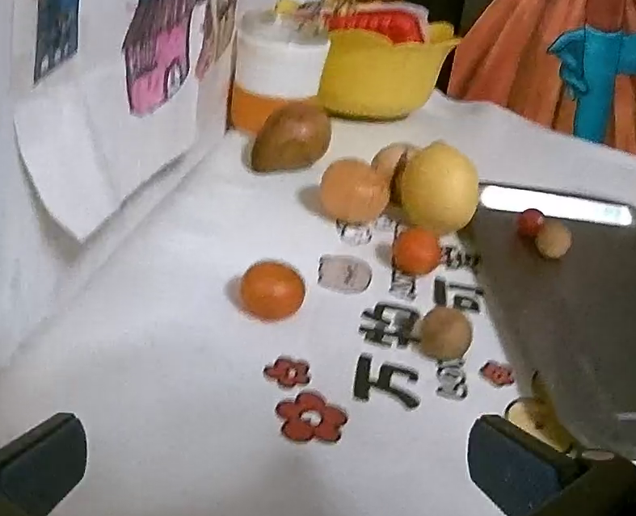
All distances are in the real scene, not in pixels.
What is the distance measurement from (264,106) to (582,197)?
0.29m

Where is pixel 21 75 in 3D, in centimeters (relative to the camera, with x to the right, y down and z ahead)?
(-12.1, -7.7, 21.8)

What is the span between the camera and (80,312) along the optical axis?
28.5cm

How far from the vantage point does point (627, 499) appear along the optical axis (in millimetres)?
79

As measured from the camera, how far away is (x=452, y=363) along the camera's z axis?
0.30 metres

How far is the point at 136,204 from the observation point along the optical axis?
1.186 feet

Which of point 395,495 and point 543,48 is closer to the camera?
point 395,495

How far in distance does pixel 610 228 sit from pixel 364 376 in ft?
1.05

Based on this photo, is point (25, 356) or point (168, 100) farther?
point (168, 100)

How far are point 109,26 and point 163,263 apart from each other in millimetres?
137

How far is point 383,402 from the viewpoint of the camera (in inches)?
10.60

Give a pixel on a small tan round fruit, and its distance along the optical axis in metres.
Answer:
[554,238], 0.413 metres

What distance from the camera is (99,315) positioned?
28.7cm

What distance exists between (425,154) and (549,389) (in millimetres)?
194

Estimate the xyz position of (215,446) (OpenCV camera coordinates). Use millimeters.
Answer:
(-41, 76, 230)

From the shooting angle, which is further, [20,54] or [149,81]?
[149,81]

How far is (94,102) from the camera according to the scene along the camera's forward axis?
0.28 meters

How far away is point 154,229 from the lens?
0.37 m
